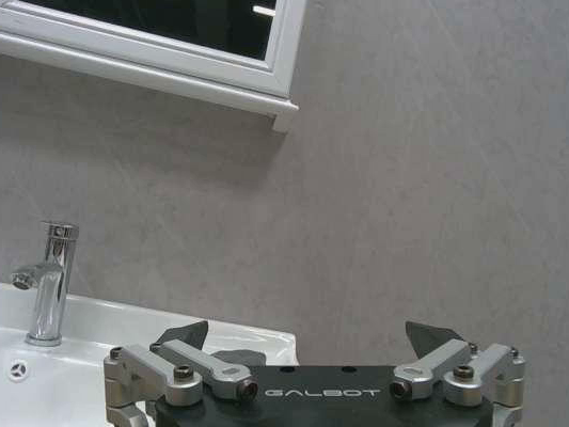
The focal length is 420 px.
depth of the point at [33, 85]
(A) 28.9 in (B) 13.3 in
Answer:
(A) 28.9 in
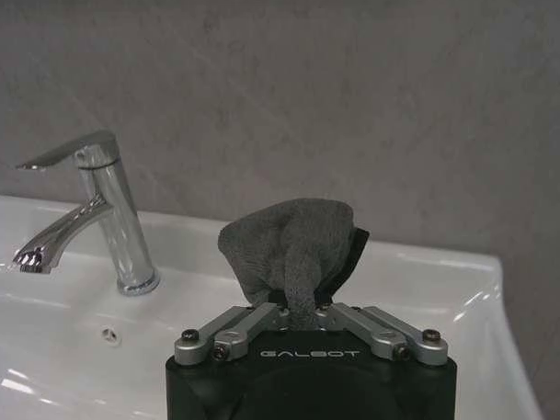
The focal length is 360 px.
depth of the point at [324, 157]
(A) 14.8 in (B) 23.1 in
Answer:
(A) 14.8 in
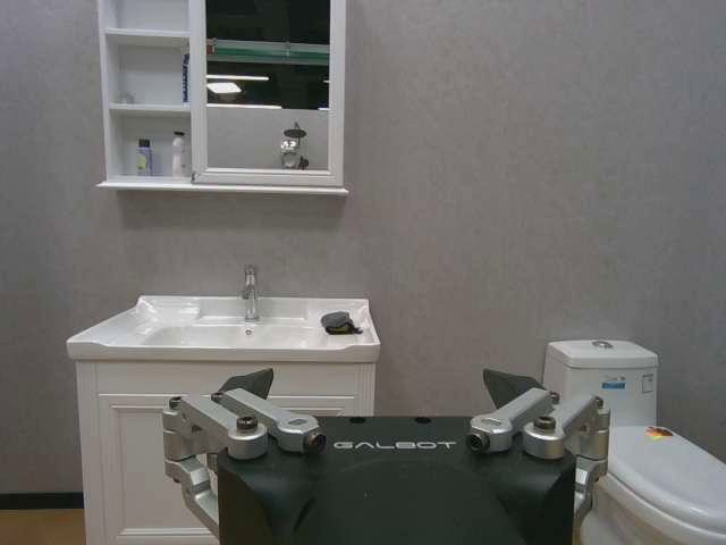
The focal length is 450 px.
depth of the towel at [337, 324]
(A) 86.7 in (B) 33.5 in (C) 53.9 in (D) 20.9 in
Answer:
(C) 53.9 in
